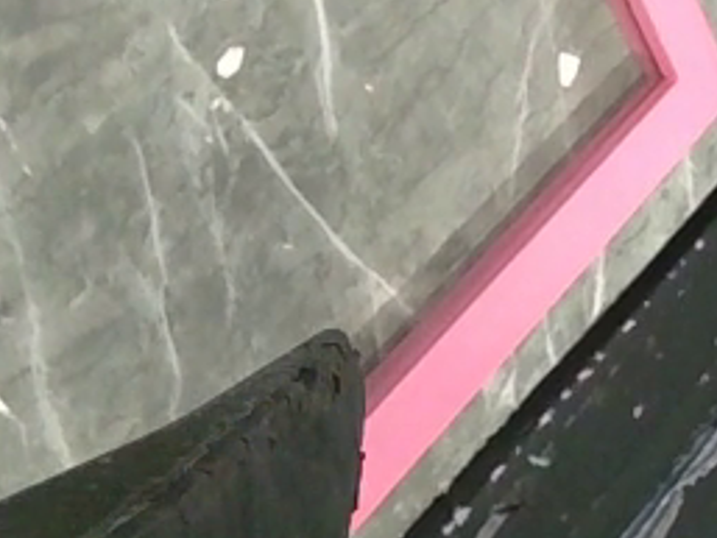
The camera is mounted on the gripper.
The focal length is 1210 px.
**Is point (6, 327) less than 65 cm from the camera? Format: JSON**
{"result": true}

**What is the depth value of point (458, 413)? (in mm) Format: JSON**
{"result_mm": 319}

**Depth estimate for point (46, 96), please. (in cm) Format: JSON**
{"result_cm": 27.0}

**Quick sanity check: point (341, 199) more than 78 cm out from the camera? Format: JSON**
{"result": false}

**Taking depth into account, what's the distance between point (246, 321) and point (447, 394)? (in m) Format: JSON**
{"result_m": 0.054}

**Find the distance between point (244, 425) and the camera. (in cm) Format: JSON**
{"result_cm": 11.4}

